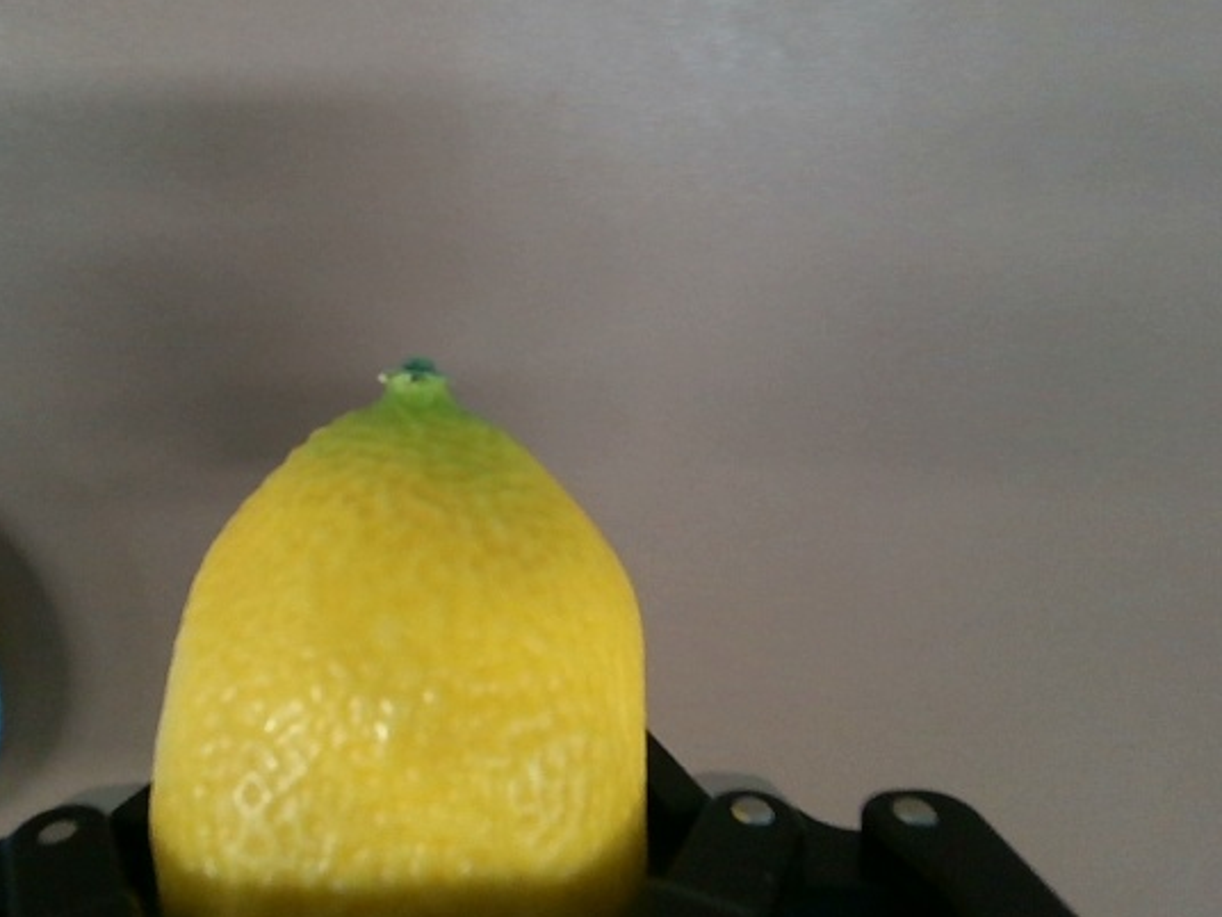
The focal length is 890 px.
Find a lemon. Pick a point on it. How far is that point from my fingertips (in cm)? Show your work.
Where the fingertips would meet: pixel (440, 708), depth ≈ 16.4 cm
Lemon: pixel (404, 719), depth ≈ 8.6 cm
Forward = object depth − fingertip depth = 8.6 − 16.4 = -7.8 cm
Right of the fingertips ≈ 0.2 cm
Down from the fingertips ≈ -2.7 cm
Straight-line distance = √(forward² + right² + down²) = √((-7.8)² + 0.2² + (-2.7)²) = 8.3 cm
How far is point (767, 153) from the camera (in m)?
0.302
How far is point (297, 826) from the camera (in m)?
0.084
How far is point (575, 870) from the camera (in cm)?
9.0
